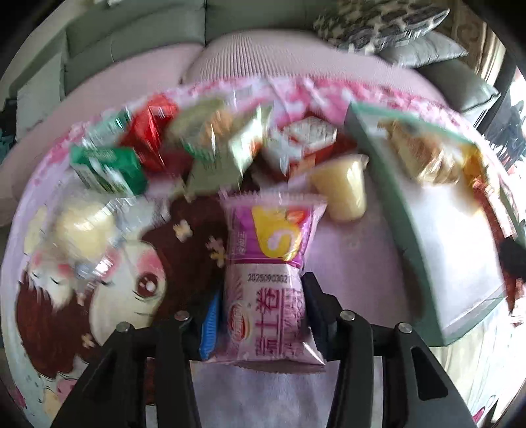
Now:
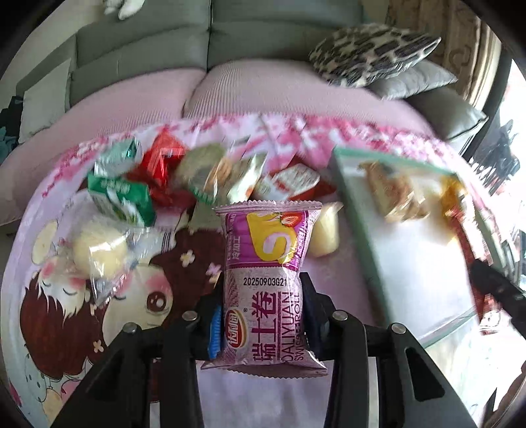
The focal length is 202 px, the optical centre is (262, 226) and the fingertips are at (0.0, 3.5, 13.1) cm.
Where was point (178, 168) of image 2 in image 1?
[171, 126]
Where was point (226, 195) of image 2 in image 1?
[228, 151]
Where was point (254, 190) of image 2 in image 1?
[262, 145]
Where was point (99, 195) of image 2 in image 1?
[82, 167]
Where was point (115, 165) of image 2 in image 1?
[103, 136]
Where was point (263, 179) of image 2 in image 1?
[271, 133]
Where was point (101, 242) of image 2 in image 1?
[81, 219]
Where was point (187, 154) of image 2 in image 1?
[181, 111]
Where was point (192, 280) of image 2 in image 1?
[188, 258]
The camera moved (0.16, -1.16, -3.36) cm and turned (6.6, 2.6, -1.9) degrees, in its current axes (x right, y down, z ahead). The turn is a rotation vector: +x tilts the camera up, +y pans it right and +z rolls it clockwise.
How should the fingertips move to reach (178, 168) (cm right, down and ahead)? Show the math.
Same point in image 1: (171, 126)
Lens distortion: too large to triangulate
Depth by eye ≈ 17.2 cm
Right of the camera ≈ -7.8 cm
Down from the camera ≈ -5.5 cm
Offset = (right, down, depth) − fingertips = (-7.8, -5.5, 17.2) − (0.0, 3.5, 13.1) = (-7.8, -9.0, 4.1) cm
Between the fingers? no
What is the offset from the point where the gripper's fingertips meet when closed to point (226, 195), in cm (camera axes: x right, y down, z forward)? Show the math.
Same point in image 1: (228, 151)
Lens distortion: too large to triangulate
Depth by eye ≈ 15.8 cm
Right of the camera = (x − centre x) × depth / focal length = (226 − 262) × 15.8 / 202 = -2.8 cm
Down from the camera = (y − centre y) × depth / focal length = (195 − 226) × 15.8 / 202 = -2.4 cm
Offset = (right, down, depth) − fingertips = (-2.8, -2.4, 15.8) − (0.0, 3.5, 13.1) = (-2.8, -5.9, 2.7) cm
Between the fingers? no
